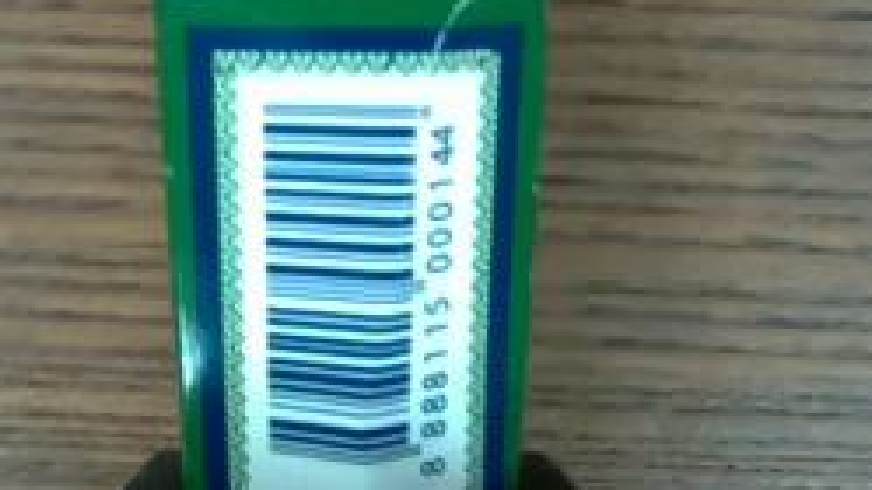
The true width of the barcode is 1.1 centimeters.
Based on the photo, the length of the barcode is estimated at 2.6 centimeters.
